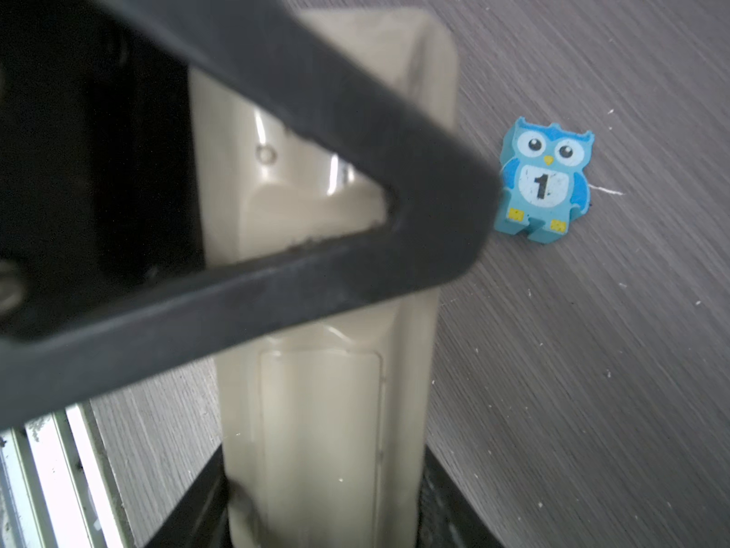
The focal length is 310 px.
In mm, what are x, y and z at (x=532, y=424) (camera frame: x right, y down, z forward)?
(99, 86, 201)

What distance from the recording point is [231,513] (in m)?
0.060

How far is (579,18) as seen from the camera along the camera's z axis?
0.261m

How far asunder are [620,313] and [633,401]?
0.049 m

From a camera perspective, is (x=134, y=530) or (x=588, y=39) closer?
(x=134, y=530)

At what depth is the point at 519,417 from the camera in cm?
20.2

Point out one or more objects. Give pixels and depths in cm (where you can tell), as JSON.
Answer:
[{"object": "blue owl", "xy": [544, 181], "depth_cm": 21.3}, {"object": "remote control", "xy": [320, 403]}]

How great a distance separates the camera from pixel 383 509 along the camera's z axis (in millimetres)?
65

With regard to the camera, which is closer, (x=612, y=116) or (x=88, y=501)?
(x=88, y=501)

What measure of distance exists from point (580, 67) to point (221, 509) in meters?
0.326

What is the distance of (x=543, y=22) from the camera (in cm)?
26.0

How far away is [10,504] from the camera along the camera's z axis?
16.9 cm

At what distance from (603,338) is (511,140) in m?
0.131

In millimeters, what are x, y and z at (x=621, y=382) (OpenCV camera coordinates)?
(153, 61, 210)

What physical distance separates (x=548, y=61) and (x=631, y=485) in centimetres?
26.8

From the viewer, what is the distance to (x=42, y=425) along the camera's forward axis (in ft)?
0.597

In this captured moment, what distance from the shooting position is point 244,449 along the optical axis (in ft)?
0.195

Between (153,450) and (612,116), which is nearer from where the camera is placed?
(153,450)
